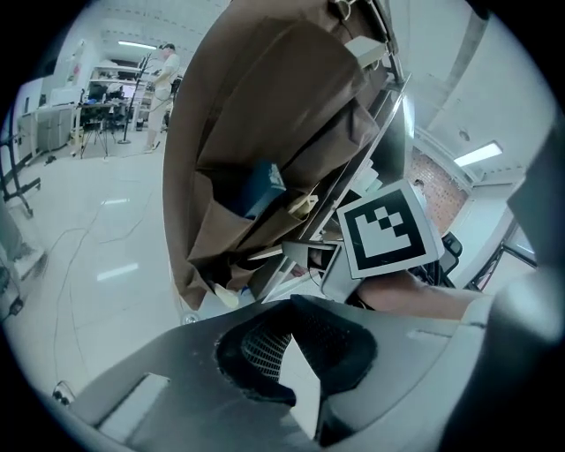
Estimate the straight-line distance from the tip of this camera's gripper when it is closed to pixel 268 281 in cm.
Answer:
39.6

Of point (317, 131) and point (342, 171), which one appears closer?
point (317, 131)

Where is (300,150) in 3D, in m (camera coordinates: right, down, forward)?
(0.022, -0.106, 0.168)

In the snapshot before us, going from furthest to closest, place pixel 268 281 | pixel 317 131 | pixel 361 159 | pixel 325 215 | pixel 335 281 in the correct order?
pixel 268 281 → pixel 325 215 → pixel 361 159 → pixel 317 131 → pixel 335 281

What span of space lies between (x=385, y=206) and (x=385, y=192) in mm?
11

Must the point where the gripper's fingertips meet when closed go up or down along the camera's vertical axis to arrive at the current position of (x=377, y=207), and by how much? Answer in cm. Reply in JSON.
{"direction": "up", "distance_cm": 6.9}

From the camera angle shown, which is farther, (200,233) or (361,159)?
(361,159)

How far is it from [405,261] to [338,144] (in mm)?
166

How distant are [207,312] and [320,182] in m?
0.573

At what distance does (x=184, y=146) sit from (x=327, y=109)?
6.19 inches

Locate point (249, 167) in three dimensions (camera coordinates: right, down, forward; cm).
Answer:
(-4.2, -7.1, 14.8)

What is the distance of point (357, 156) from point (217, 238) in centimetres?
30.5

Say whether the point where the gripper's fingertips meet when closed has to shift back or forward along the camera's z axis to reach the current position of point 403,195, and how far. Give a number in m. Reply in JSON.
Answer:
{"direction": "back", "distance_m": 0.034}

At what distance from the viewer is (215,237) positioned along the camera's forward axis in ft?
0.592

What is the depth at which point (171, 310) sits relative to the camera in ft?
1.283

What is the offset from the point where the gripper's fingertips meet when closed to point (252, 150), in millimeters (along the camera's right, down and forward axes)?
(-42, -137, 21)

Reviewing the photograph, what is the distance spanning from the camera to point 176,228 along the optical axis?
0.570 feet

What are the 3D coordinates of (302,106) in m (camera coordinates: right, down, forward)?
(0.017, -0.116, 0.101)

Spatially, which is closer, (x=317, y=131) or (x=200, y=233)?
(x=317, y=131)

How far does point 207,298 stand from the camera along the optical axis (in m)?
0.443

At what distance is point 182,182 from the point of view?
135 mm

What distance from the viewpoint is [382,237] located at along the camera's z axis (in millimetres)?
84

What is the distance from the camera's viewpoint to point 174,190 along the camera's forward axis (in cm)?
13.9

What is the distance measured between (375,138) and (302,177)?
0.184 m

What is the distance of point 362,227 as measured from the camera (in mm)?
97

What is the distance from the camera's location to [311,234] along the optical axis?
13.46 inches

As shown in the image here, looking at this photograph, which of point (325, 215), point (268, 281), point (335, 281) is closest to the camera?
point (335, 281)
